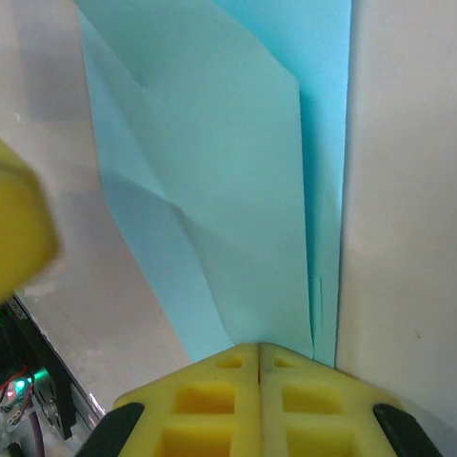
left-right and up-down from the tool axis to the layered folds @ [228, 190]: 0.7 cm to the left and 4.1 cm up
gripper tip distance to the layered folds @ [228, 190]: 4.4 cm
